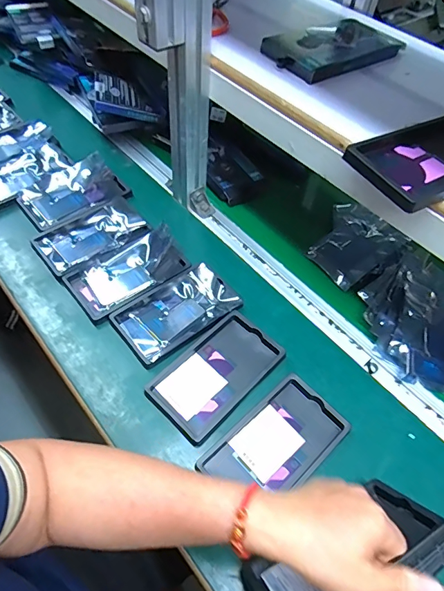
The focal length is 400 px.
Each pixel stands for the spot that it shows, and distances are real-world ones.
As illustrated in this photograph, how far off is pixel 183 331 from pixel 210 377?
72 millimetres

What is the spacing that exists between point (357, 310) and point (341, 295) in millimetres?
33

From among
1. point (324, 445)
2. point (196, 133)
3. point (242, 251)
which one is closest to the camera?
point (324, 445)

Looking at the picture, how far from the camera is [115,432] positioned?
45.2 centimetres

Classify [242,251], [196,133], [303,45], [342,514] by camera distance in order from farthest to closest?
1. [242,251]
2. [196,133]
3. [303,45]
4. [342,514]

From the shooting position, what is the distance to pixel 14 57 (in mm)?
891

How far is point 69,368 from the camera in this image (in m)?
0.493

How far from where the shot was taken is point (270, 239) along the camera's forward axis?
0.655 m

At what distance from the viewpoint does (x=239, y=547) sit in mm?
289

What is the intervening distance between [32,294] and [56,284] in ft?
0.112

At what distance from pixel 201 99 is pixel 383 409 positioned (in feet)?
1.531

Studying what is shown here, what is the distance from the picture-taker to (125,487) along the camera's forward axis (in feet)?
1.052

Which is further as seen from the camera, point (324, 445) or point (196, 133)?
point (196, 133)

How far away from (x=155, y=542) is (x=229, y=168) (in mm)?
574

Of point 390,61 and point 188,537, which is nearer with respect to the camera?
point 188,537

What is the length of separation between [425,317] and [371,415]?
160 mm

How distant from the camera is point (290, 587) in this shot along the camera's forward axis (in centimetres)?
34.4

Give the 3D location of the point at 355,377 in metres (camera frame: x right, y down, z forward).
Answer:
(0.171, 0.106, 0.518)

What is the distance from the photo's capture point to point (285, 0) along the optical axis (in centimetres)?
68.2

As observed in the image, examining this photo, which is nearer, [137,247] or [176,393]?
[176,393]

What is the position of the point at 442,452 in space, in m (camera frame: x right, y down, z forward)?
(0.256, 0.182, 0.466)

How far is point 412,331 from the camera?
53.5cm

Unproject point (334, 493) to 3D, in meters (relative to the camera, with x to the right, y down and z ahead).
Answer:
(0.091, 0.161, 0.327)
